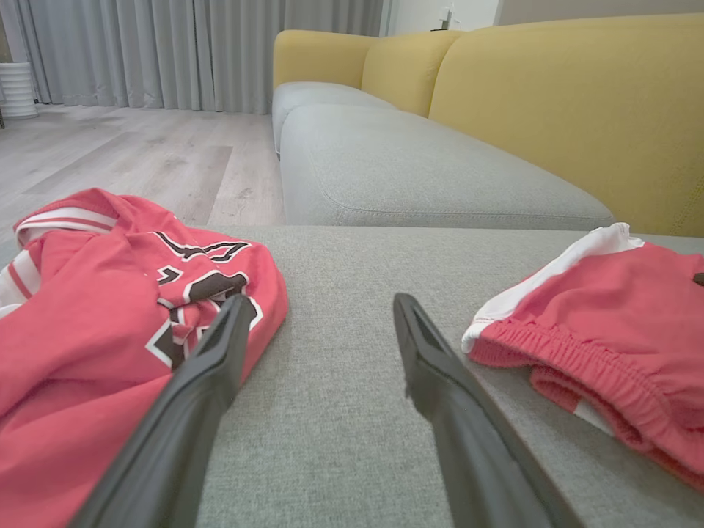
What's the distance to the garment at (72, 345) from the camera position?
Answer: The garment at (72, 345) sits about 13.0 cm away.
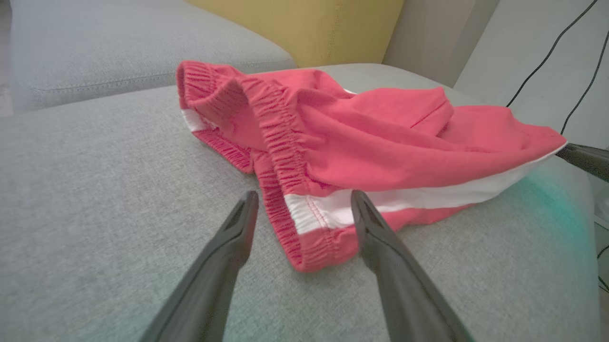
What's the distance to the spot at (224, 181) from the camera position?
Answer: The spot at (224, 181) sits about 16.3 cm away.
